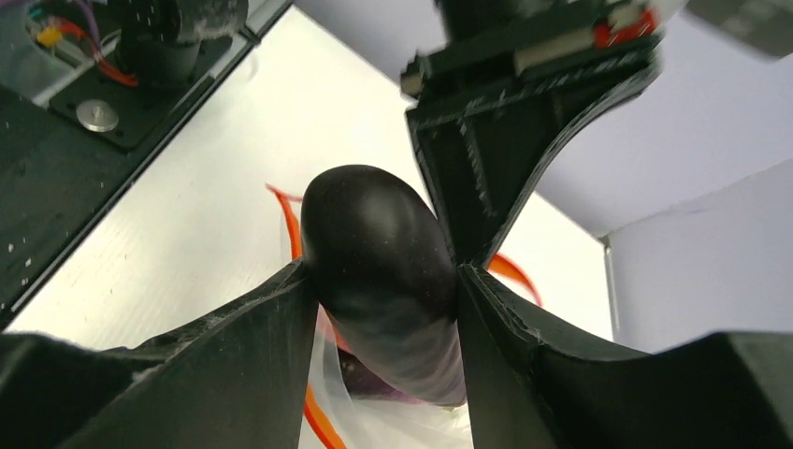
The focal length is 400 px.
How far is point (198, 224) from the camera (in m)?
0.36
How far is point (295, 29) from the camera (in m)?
0.55
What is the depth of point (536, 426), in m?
0.07
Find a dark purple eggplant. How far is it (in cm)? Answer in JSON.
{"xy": [375, 253], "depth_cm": 10.6}
